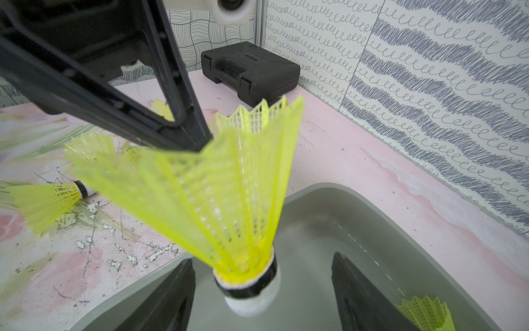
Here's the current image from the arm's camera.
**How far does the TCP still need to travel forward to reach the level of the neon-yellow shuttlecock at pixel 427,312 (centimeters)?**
about 5.1 centimeters

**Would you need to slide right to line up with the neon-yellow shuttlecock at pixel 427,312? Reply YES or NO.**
YES

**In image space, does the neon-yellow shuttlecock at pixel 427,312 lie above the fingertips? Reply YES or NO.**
NO

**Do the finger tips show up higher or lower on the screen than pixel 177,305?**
higher

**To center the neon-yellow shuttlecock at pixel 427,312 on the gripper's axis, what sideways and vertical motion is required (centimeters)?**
right by 18.0 centimeters; down by 13.9 centimeters

